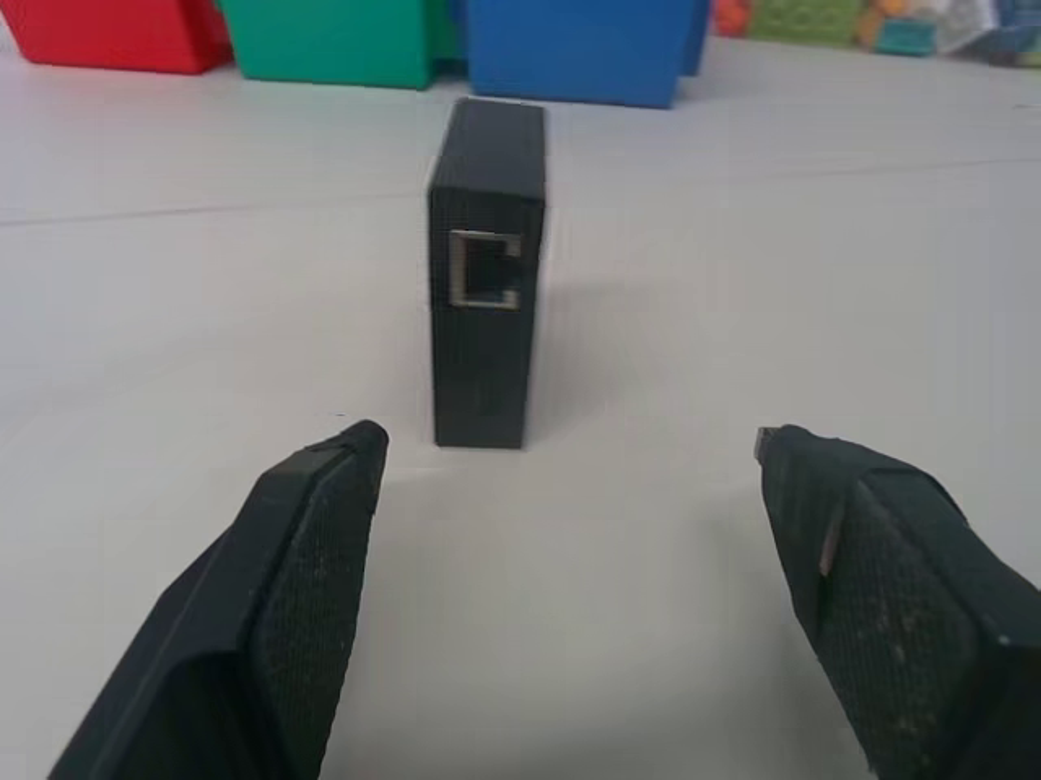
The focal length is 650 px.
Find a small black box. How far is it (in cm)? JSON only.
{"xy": [490, 177], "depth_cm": 10.1}
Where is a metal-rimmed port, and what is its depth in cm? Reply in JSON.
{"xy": [485, 268], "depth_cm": 10.5}
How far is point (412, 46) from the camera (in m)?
0.312
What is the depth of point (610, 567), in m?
0.106
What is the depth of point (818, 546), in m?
0.080
